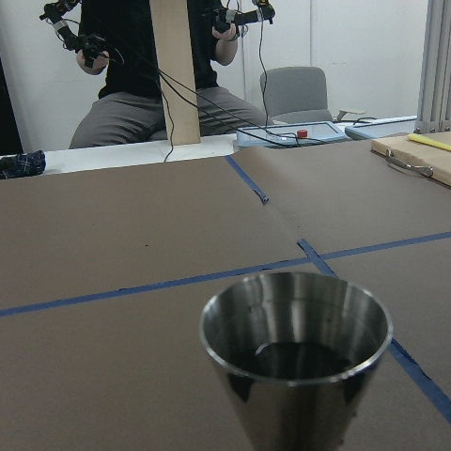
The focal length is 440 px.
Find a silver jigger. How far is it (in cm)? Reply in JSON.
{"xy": [295, 342], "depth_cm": 13.1}
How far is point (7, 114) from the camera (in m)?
2.149
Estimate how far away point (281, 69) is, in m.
2.424
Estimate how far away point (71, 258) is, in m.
0.414
